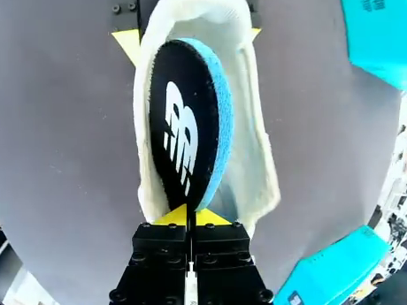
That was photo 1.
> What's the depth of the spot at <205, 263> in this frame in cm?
The camera is 6.9 cm from the spot at <205, 263>.
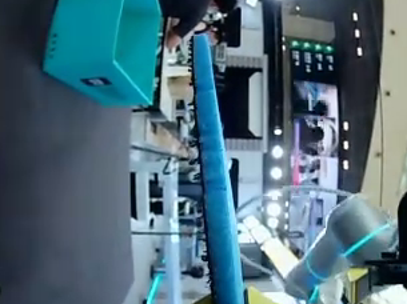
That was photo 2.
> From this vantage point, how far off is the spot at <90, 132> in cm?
Its depth is about 67.0 cm.
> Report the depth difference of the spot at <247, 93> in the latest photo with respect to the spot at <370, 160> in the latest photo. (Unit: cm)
About 146.1 cm further away.
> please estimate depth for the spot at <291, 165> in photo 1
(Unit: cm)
23.6 cm from the camera.
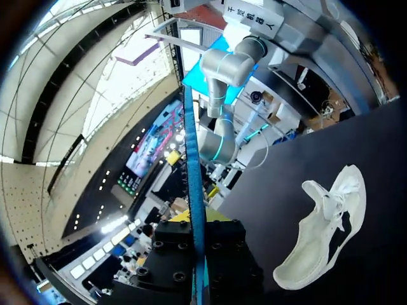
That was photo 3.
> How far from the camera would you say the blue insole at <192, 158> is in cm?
Roughly 7.8 cm from the viewpoint.
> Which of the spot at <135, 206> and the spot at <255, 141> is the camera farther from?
My answer is the spot at <135, 206>.
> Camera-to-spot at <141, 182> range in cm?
Its depth is about 623.7 cm.
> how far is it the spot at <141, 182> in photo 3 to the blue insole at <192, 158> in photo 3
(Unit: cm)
They're about 698.9 cm apart.
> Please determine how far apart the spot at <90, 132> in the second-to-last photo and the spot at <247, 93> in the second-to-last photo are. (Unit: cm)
roughly 642.8 cm
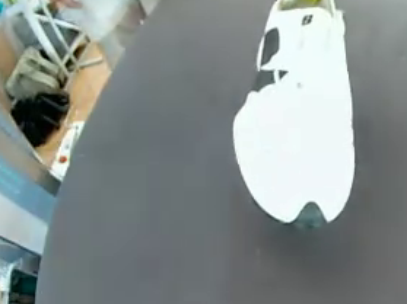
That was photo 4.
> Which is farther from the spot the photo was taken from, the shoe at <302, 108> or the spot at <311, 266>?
It would be the spot at <311, 266>.
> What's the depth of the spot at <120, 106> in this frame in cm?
Close to 54.2 cm.
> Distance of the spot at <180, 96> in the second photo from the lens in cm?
Close to 244.1 cm.
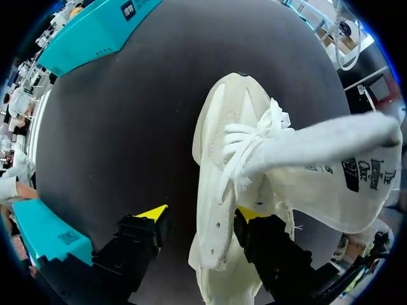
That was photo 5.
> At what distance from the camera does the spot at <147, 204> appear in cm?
Maybe 17.1 cm.
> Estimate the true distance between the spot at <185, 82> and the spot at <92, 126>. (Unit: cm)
I get 18.3 cm.
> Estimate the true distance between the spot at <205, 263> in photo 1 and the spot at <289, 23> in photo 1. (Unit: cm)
Approximately 25.1 cm.
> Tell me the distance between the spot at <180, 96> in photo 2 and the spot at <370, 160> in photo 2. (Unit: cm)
Close to 480.5 cm.
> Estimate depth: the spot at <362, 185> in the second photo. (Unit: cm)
The camera is 556.6 cm from the spot at <362, 185> in the second photo.
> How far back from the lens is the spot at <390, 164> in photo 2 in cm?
Maybe 489.5 cm.
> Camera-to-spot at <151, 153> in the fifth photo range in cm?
Depth: 17.6 cm.
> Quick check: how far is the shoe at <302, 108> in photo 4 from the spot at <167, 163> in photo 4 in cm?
It's about 24.7 cm.
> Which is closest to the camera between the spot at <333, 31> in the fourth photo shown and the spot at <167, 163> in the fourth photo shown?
Closer: the spot at <333, 31> in the fourth photo shown
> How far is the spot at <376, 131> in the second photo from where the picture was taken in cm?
About 520.5 cm.
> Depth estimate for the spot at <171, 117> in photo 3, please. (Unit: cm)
The camera is 645.6 cm from the spot at <171, 117> in photo 3.
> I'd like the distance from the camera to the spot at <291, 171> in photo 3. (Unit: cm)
Roughly 46.3 cm.
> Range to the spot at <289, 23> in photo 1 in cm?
Its depth is about 17.0 cm.
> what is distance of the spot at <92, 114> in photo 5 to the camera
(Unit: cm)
The spot at <92, 114> in photo 5 sits about 17.8 cm away.
